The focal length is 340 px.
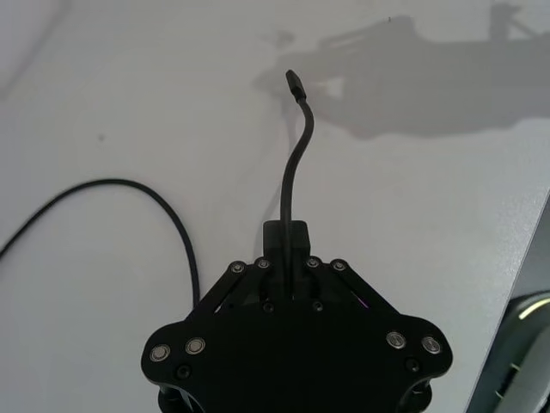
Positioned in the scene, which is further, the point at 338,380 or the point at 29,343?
the point at 29,343

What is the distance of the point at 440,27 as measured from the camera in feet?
0.845

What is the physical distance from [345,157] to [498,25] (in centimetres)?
15.4

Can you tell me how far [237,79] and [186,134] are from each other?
0.063 m

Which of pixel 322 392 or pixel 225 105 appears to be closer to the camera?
pixel 322 392

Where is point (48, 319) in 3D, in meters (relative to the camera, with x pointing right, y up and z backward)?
(-0.166, -0.082, -0.247)

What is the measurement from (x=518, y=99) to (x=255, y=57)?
0.652 feet

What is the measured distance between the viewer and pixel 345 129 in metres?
0.245

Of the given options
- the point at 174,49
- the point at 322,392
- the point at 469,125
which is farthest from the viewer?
the point at 174,49

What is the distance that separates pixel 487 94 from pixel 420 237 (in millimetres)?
116

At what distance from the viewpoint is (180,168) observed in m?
0.265

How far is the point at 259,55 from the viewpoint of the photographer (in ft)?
0.934

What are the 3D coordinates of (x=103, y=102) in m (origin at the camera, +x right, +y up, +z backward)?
(-0.155, 0.095, -0.304)

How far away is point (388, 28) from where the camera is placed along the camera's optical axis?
0.872 feet

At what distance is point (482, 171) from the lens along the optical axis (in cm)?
21.8

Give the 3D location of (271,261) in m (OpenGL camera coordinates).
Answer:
(-0.001, -0.024, -0.148)

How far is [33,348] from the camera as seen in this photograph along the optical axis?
0.240 meters

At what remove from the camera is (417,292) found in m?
0.199

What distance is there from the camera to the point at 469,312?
19.3cm

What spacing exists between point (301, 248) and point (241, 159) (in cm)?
12.4

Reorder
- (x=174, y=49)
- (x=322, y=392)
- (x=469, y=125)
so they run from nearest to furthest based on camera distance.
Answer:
(x=322, y=392)
(x=469, y=125)
(x=174, y=49)

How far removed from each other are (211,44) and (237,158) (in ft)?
0.394

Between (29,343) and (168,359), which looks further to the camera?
(29,343)
